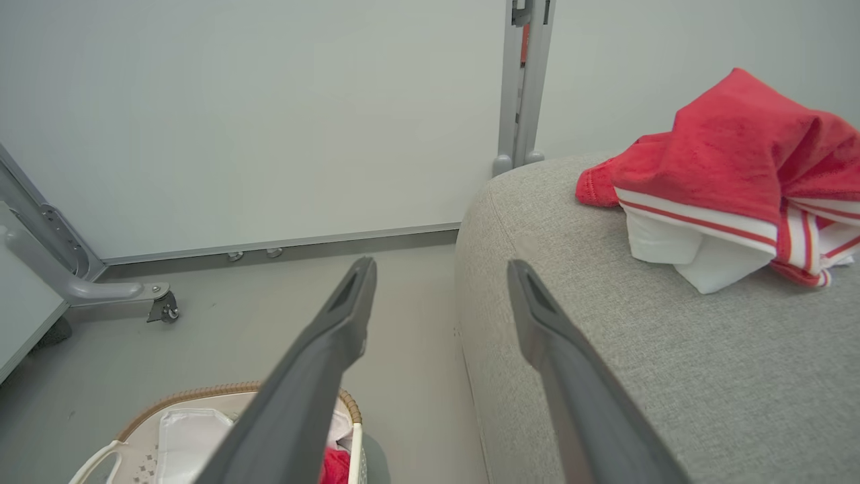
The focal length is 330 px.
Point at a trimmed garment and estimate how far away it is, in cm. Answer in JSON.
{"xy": [732, 147], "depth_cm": 17.8}
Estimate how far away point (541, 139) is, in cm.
67.0
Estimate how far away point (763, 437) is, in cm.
15.3
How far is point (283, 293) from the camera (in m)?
0.732
